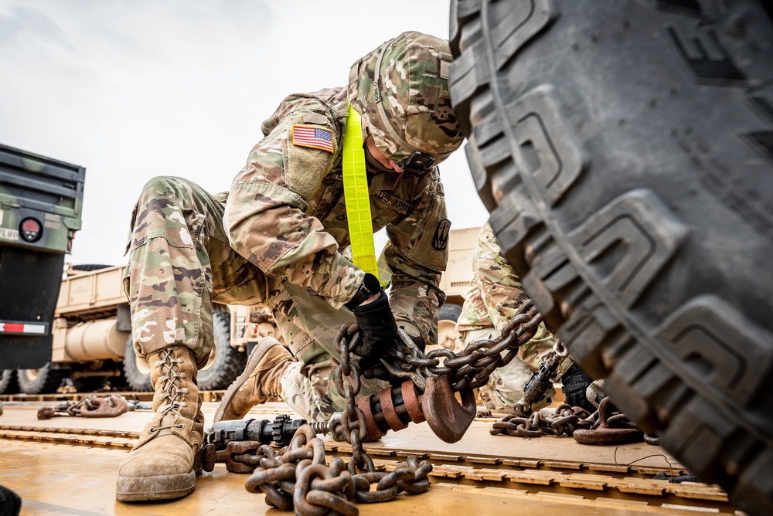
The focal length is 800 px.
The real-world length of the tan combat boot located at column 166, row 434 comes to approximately 0.31 metres.
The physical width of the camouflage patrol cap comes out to 0.22 metres.
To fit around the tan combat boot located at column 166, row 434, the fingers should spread 0.12 metres.
